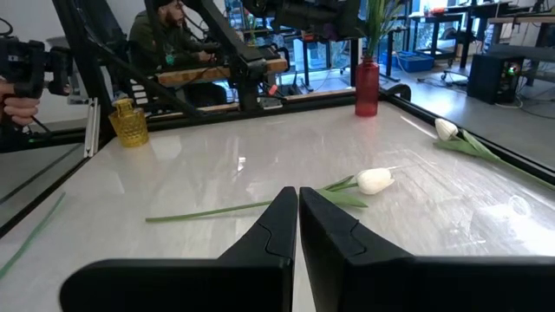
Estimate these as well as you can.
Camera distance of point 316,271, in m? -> About 0.082 m.
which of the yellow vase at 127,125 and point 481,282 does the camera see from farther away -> The yellow vase at 127,125.
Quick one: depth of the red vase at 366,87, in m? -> About 0.642 m.
